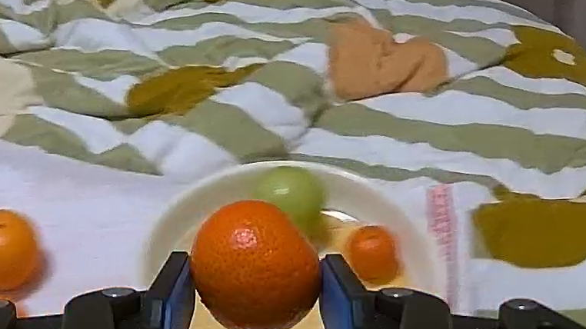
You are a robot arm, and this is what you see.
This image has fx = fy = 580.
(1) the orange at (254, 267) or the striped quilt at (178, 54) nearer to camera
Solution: the orange
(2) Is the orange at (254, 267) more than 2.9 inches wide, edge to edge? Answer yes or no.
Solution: no
